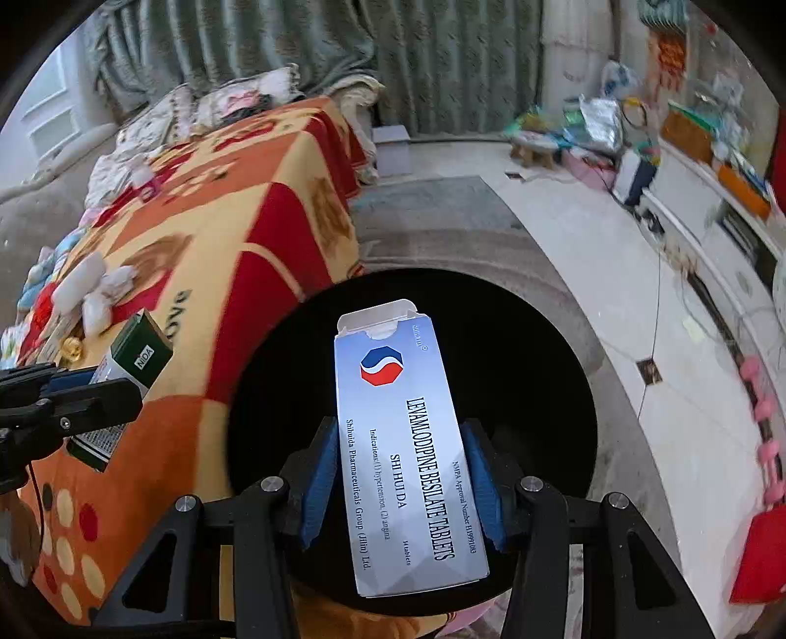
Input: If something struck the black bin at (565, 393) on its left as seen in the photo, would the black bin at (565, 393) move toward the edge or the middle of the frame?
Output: The edge.
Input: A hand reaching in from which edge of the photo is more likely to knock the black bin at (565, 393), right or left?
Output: Right.
